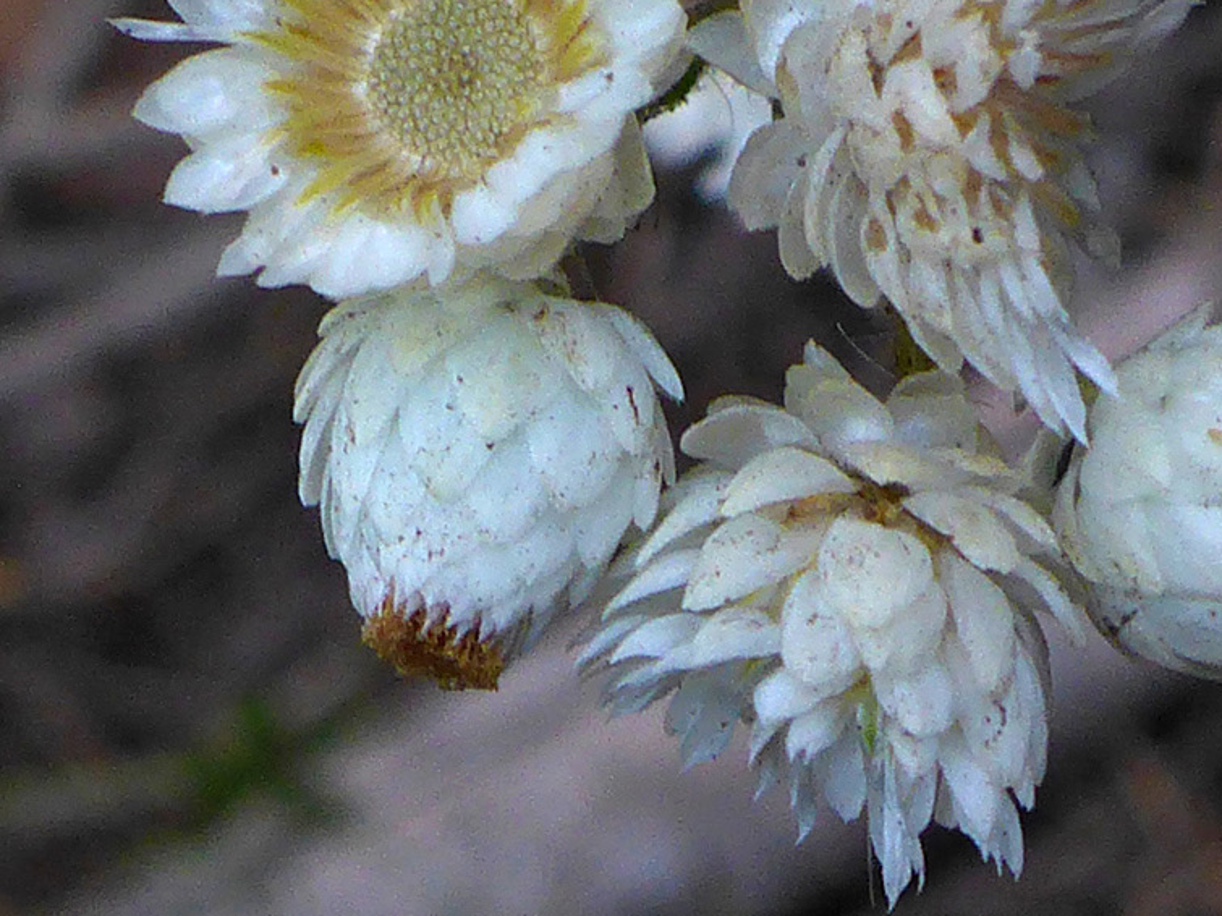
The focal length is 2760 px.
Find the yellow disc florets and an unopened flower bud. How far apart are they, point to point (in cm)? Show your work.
Yellow disc florets: pixel (420, 52), depth ~ 8.4 cm
Unopened flower bud: pixel (479, 463), depth ~ 7.6 cm
Offset across the image ~ 1.2 cm
Depth offset = 8.4 - 7.6 = 0.8 cm
Straight-line distance = sqrt(offset across the image**2 + depth offset**2) = sqrt(1.2**2 + 0.8**2) = 1.4 cm
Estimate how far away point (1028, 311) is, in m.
0.076
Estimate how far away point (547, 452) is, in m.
0.076
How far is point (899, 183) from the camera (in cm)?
7.6
